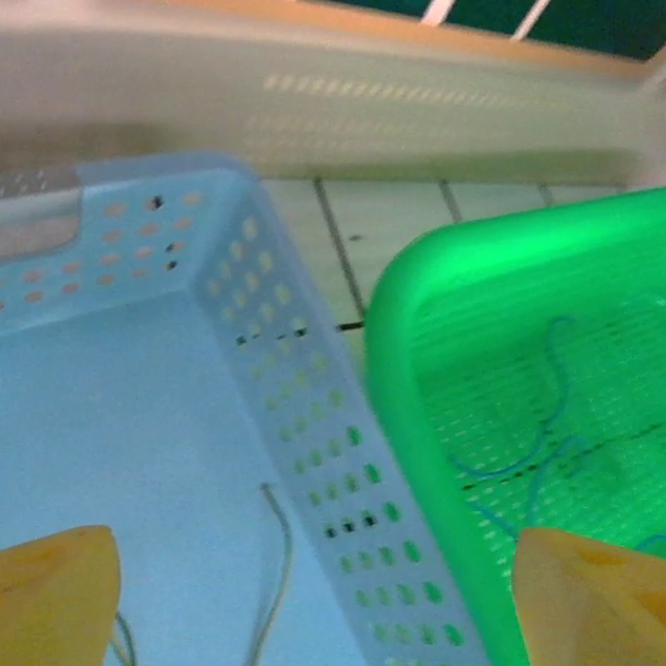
Question: The green plastic basket at 569,355 or the blue basket at 138,372 — which is the hand nearer to?
Answer: the blue basket

